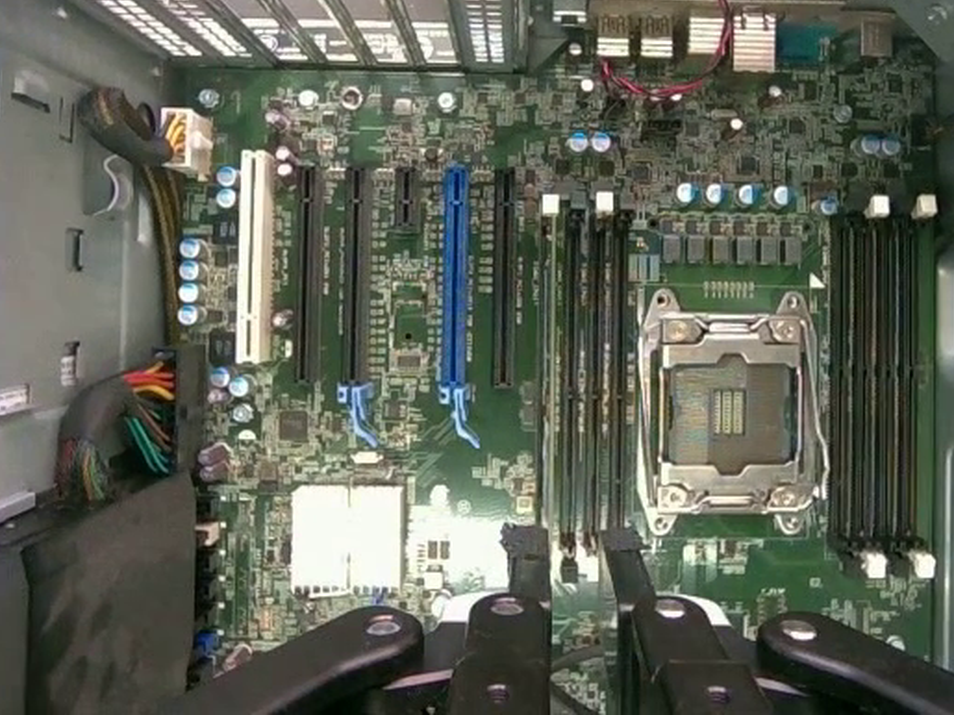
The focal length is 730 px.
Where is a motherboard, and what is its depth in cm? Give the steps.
Location: (565, 306)
Opposite edges: (211, 362), (933, 349)
Span in pixels = sqrt((933 - 211)^2 + (362 - 349)^2) = 722 px
Actual span ≈ 31.1 cm
Depth = focal length * actual span / span in pixels = 730 * 31.1 / 722 = 31.4 cm
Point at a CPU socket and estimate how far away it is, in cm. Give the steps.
Location: (730, 441)
Opposite edges: (732, 315), (732, 514)
Span in pixels = 514 - 315 = 199 px
Actual span ≈ 8.4 cm
Depth = focal length * actual span / span in pixels = 730 * 8.4 / 199 = 30.8 cm
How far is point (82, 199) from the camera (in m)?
0.253
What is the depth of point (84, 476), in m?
0.236
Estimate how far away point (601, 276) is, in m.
0.313
